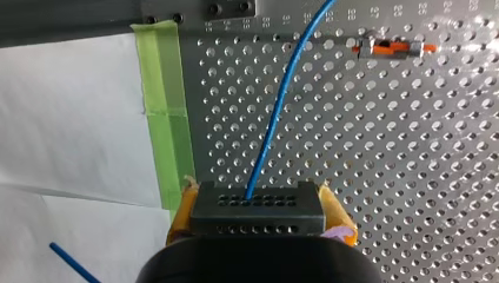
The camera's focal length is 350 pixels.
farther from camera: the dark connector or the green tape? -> The green tape is deeper.
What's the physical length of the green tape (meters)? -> Approximately 0.192 meters.
